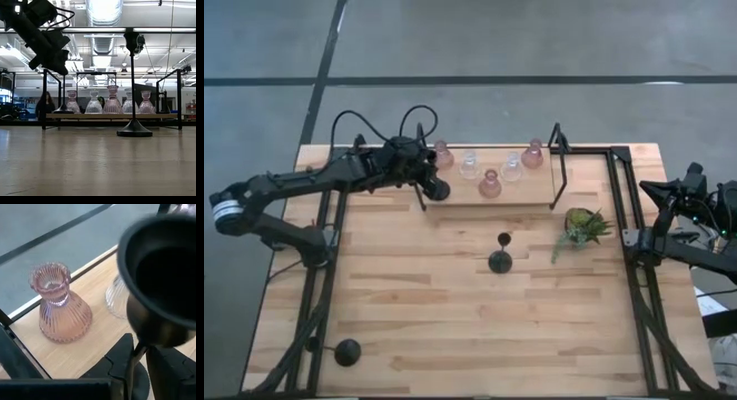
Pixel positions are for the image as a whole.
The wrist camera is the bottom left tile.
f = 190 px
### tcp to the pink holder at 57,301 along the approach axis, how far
about 10.2cm

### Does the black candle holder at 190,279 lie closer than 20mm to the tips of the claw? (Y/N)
N

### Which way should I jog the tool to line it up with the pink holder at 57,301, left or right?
left

